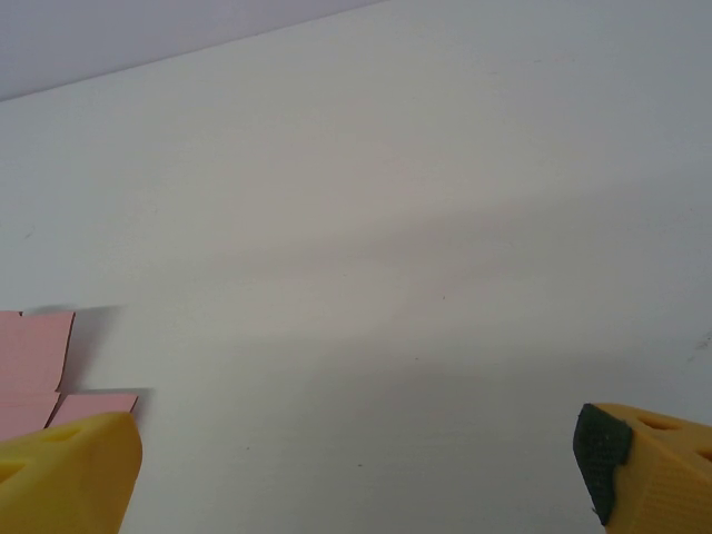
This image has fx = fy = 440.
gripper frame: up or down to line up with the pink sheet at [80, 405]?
Down
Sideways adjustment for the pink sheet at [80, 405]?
Left: 12.2 centimeters
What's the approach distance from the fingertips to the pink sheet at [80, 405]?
7.2 centimeters
